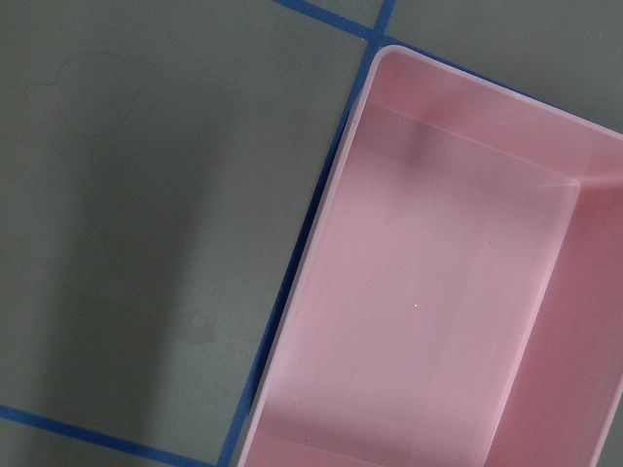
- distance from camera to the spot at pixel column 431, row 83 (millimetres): 309
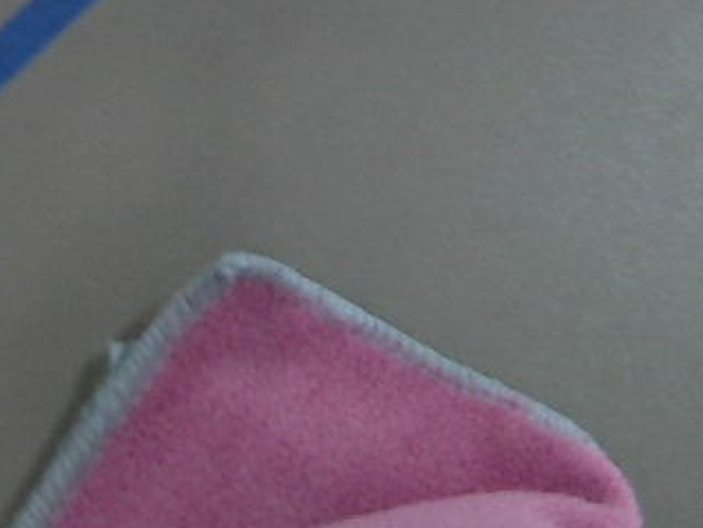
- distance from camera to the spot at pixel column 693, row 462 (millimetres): 221
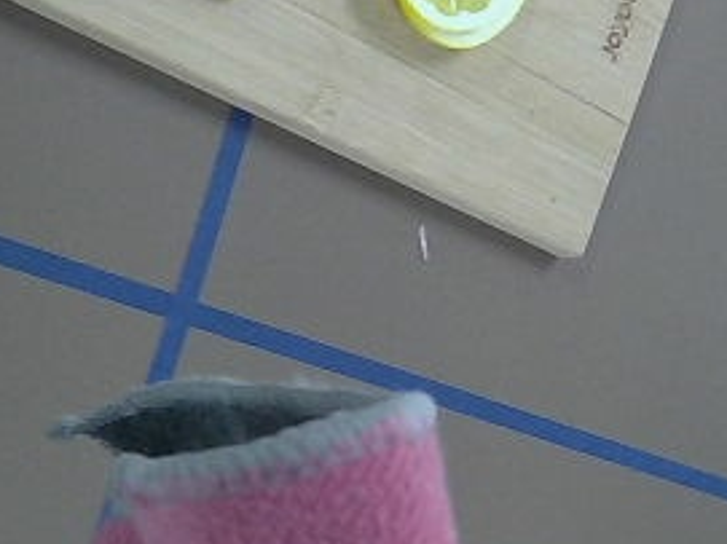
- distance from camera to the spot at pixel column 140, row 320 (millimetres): 482
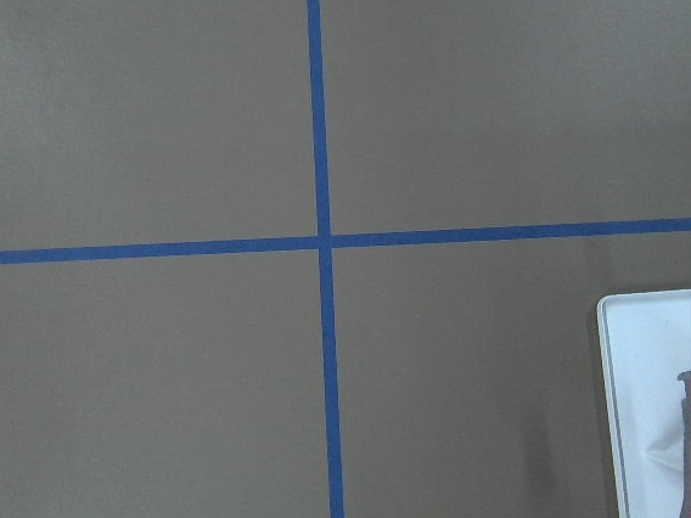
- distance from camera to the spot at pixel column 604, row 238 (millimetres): 436
